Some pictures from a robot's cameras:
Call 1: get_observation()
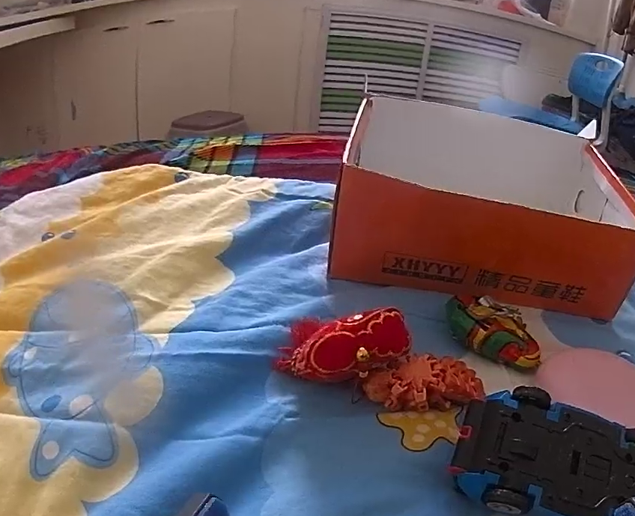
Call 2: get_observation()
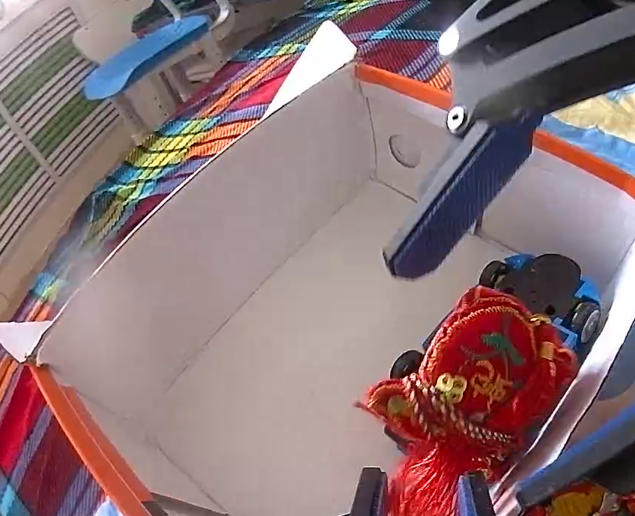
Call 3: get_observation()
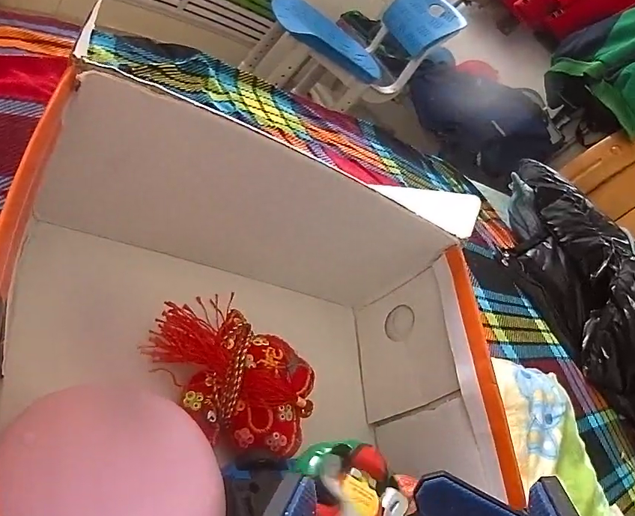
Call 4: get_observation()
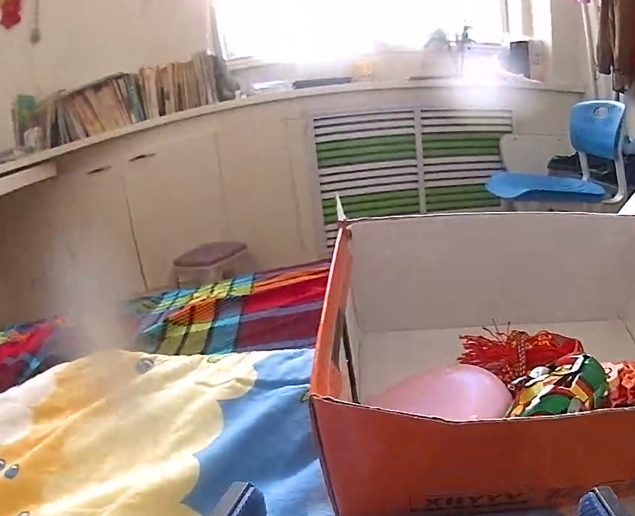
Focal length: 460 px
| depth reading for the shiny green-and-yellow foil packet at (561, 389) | 0.168 m |
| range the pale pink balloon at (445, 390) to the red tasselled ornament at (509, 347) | 0.072 m |
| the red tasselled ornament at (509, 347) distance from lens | 0.272 m |
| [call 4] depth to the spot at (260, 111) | 1.786 m |
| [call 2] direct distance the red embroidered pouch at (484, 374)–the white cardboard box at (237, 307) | 0.177 m |
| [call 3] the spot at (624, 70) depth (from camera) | 0.899 m |
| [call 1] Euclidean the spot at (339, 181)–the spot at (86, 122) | 1.949 m |
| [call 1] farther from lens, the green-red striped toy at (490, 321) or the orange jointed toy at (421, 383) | the green-red striped toy |
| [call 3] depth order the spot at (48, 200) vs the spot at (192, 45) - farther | the spot at (192, 45) |
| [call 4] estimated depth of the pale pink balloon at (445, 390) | 0.227 m |
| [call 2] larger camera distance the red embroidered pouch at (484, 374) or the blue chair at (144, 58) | the blue chair |
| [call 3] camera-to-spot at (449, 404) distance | 0.231 m |
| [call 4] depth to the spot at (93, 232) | 1.817 m |
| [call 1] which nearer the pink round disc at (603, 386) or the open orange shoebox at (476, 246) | the pink round disc |
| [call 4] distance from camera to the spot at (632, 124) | 1.461 m |
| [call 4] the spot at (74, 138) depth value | 1.751 m |
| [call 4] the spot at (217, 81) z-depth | 1.797 m |
